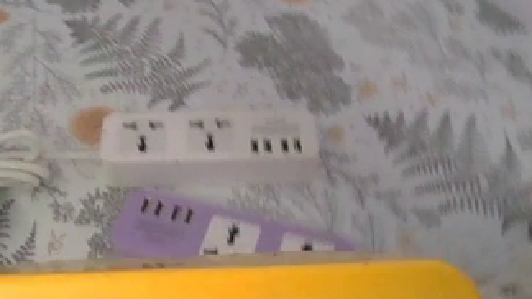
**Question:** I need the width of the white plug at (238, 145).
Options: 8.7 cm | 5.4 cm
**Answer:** 5.4 cm

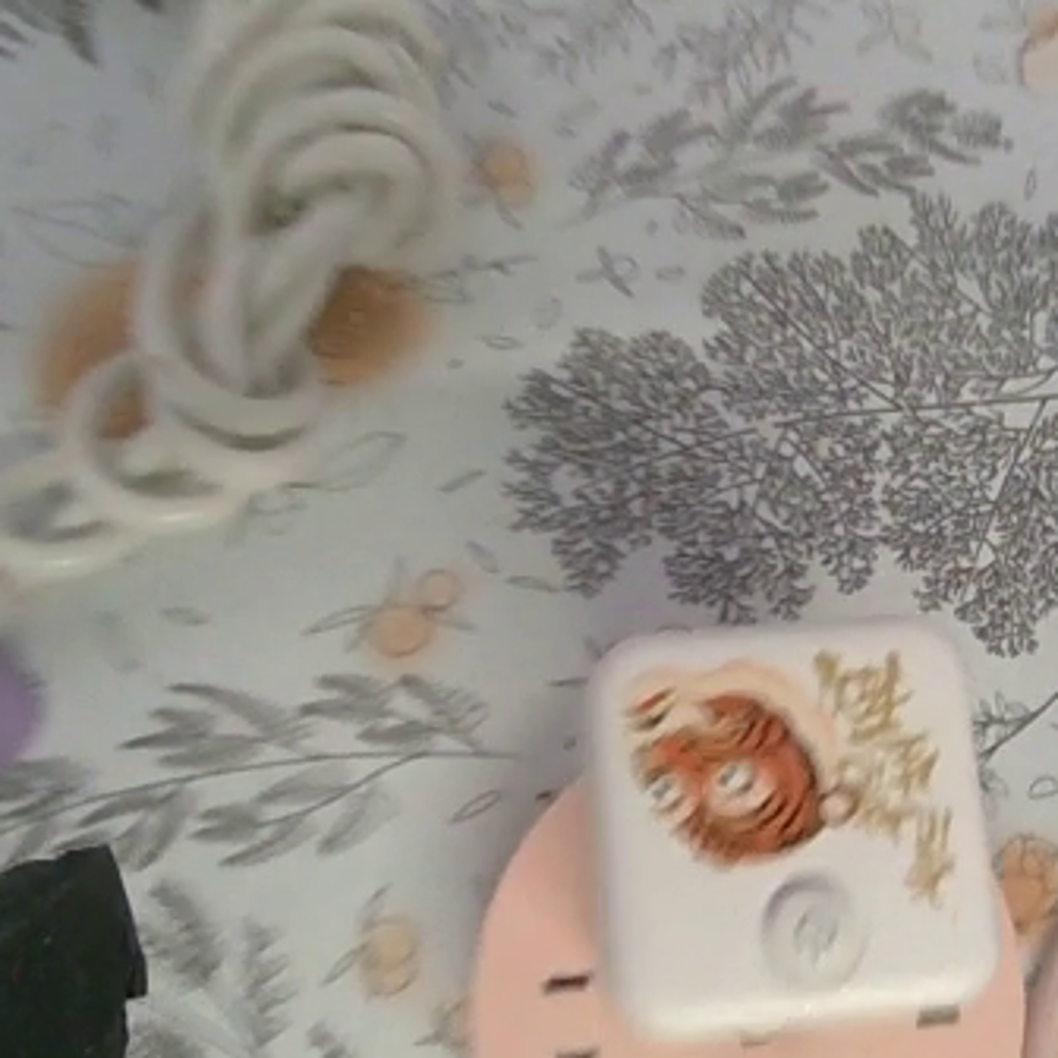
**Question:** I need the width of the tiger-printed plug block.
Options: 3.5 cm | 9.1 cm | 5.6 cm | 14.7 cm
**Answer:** 5.6 cm

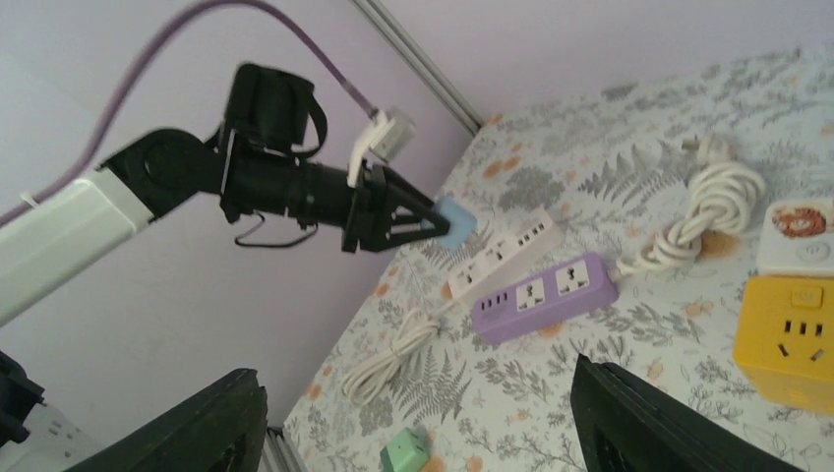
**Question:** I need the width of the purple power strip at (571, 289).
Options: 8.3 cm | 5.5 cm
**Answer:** 5.5 cm

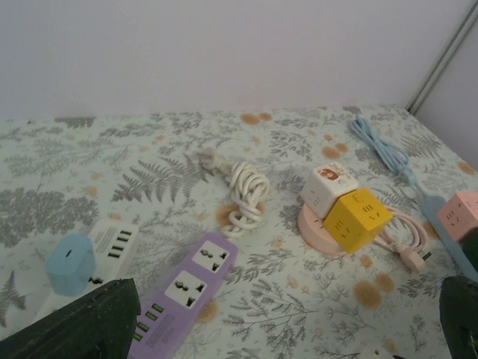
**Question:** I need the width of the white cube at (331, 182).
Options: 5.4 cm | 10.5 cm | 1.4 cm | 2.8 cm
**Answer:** 5.4 cm

